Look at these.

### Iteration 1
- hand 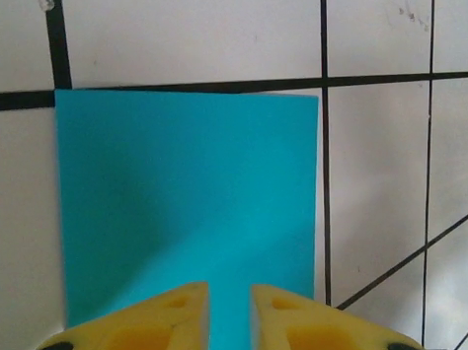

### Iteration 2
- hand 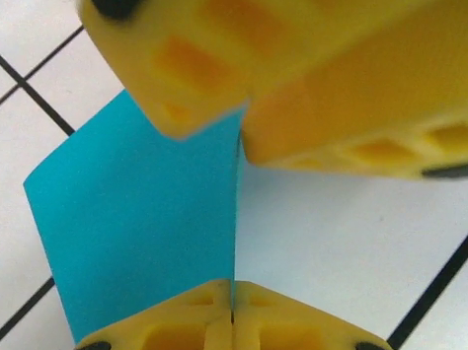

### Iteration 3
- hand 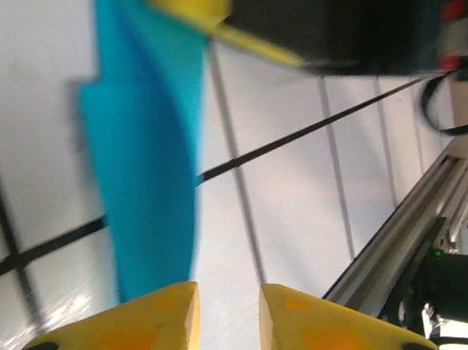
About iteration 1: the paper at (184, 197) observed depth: 113mm
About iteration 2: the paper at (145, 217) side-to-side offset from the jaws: Left: 31mm
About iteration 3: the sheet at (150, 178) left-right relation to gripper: Left
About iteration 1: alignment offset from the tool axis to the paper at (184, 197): Left: 12mm and up: 12mm
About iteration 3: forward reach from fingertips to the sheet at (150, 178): 55mm
